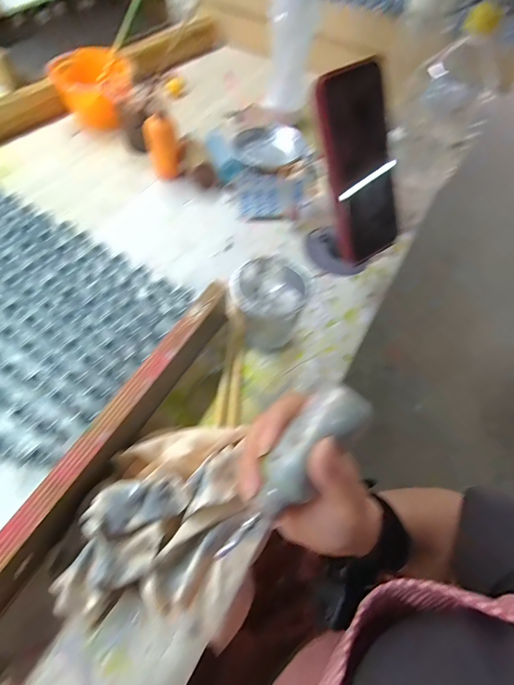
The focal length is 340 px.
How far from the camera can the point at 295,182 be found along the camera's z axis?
17.11 inches

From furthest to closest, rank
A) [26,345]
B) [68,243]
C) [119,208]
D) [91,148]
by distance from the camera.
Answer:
1. [91,148]
2. [119,208]
3. [68,243]
4. [26,345]

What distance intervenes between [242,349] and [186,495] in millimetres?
137

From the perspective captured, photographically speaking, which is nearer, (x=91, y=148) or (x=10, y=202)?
(x=10, y=202)

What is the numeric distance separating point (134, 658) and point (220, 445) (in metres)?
0.139

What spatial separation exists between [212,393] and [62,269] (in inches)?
7.78

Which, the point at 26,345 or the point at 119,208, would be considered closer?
the point at 26,345

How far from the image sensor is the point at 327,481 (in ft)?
0.612

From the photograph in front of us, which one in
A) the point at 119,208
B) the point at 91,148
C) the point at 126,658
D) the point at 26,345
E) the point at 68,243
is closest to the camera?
the point at 126,658

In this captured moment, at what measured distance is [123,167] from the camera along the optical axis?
505 mm

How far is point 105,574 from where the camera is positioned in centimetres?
21.4

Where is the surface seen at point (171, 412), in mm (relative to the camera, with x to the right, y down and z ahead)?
(-74, 60, 296)

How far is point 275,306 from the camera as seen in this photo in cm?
32.6

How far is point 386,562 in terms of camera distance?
0.905 ft

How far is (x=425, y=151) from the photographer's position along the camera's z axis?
424 mm

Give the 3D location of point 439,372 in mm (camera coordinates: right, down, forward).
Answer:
(909, 152, 1702)

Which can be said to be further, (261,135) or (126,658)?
(261,135)

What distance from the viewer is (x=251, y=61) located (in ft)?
2.123

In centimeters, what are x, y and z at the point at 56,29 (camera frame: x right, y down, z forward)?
(-41.6, -65.0, 70.9)

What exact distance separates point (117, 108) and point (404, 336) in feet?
5.285

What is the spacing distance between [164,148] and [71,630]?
47.7cm

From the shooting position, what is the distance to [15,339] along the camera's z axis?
298 mm

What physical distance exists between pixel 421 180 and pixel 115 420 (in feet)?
1.489
